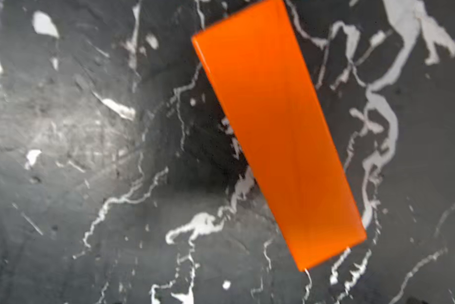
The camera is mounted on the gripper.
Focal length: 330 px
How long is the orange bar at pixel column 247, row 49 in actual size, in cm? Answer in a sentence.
The true length of the orange bar at pixel column 247, row 49, not its pixel size, is 8.6 centimetres.
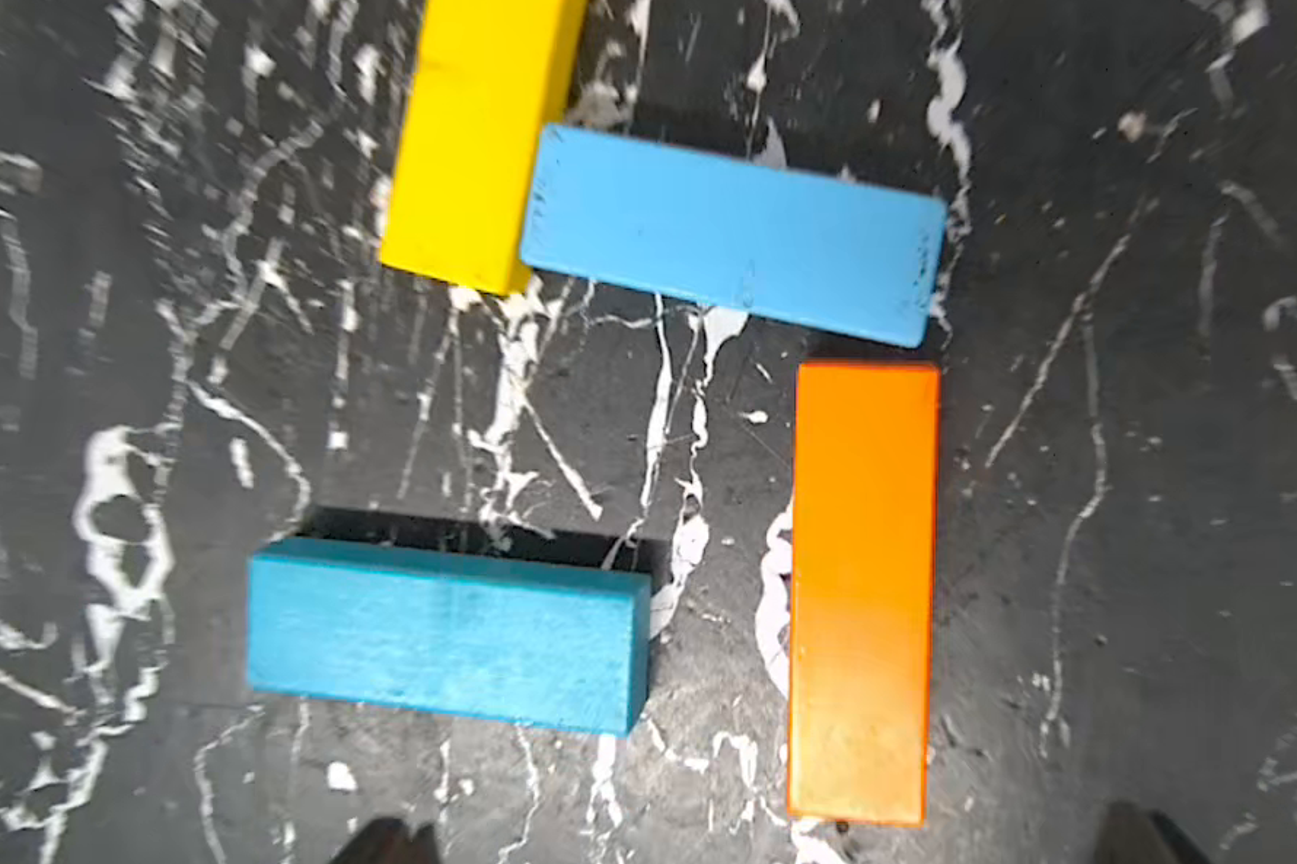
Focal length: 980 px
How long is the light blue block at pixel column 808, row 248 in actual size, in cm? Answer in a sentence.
The true length of the light blue block at pixel column 808, row 248, not its pixel size, is 8.5 centimetres.
